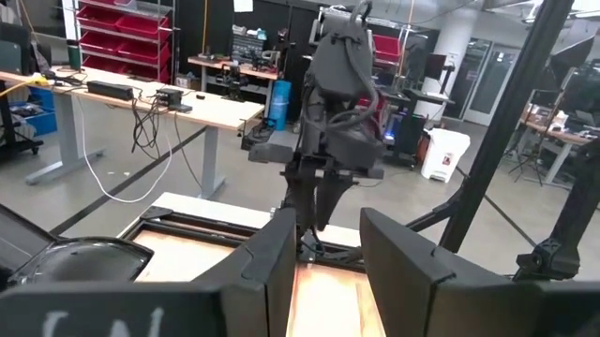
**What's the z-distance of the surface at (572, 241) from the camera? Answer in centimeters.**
approximately 65.8 cm

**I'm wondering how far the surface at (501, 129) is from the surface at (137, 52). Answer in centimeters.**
approximately 459.5 cm

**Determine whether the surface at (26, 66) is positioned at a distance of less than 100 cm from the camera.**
no

